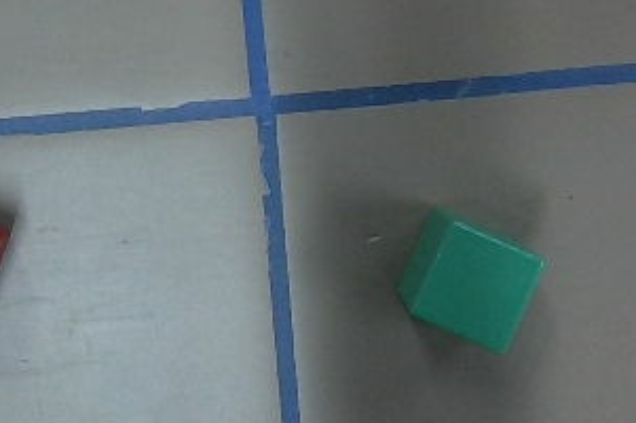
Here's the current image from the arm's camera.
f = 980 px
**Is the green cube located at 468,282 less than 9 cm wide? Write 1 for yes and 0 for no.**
1

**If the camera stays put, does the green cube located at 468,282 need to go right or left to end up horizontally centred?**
left

